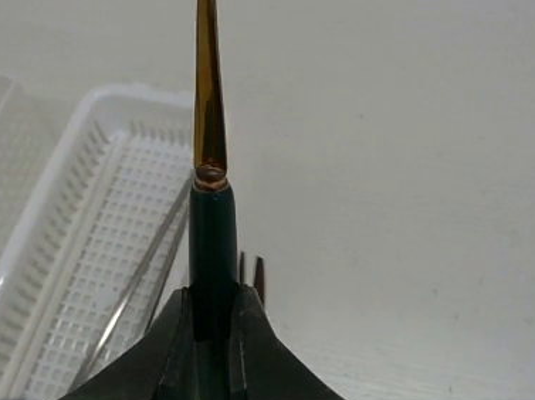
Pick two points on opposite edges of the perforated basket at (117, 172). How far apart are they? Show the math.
Real size ≈ 7.3 cm
Edge pixels: (19, 224), (127, 280)
Apparent size = sqrt((127 - 19)^2 + (280 - 224)^2) = 122 px
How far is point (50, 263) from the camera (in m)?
0.354
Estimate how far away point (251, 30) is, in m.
0.446
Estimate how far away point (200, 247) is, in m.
0.131
